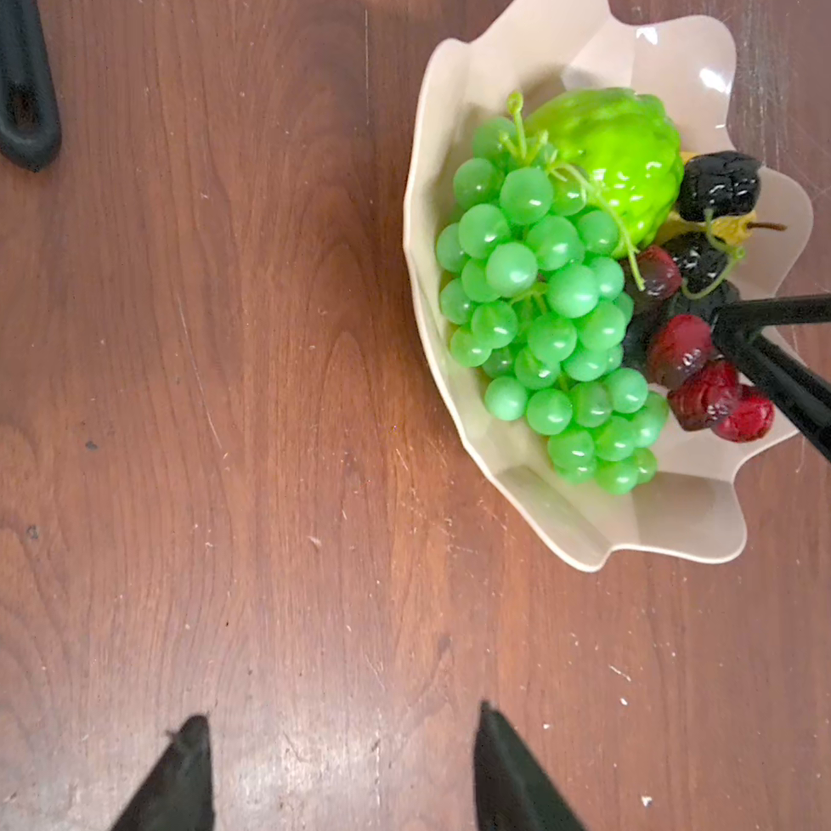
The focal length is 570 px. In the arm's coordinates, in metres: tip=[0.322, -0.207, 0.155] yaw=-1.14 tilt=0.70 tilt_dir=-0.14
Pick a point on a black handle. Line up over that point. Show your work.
Black handle: pixel (9, 33)
Spot straight below the gripper: (187, 592)
Gap right in the image ≈ -0.068 m
Gap up in the image ≈ 0.182 m
Image right, in the arm's axes = (cos(yaw), sin(yaw)) = (cos(-1.14), sin(-1.14)) = (0.418, -0.909)
Image up, in the arm's axes = (-sin(yaw), cos(yaw)) = (0.909, 0.418)
Move = gap right · image right + gap up · image up = -0.068 · (0.418, -0.909) + 0.182 · (0.909, 0.418) = (0.137, 0.138) m
Target = tip + move = (0.322, -0.207) + (0.137, 0.138) = (0.459, -0.069) m
Length of the move = √(0.137² + 0.138²) = 0.194 m
Lined up before moving (within 0.02 m)? 0.194 ≥ 0.02, so no
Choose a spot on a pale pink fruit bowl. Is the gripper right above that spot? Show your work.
Pale pink fruit bowl: pixel (648, 52)
Spot straight below the gripper: (187, 592)
Gap right in the image ≈ 0.204 m
Gap up in the image ≈ 0.235 m
Image right, in the arm's axes = (cos(yaw), sin(yaw)) = (cos(-1.14), sin(-1.14)) = (0.418, -0.909)
Image up, in the arm's axes = (-sin(yaw), cos(yaw)) = (0.909, 0.418)
Move = gap right · image right + gap up · image up = 0.204 · (0.418, -0.909) + 0.235 · (0.909, 0.418) = (0.299, -0.087) m
Target = tip + move = (0.322, -0.207) + (0.299, -0.087) = (0.621, -0.294) m
Length of the move = √(0.299² + (-0.087)²) = 0.311 m
Lined up (within 0.02 m)? 0.311 ≥ 0.02, so no
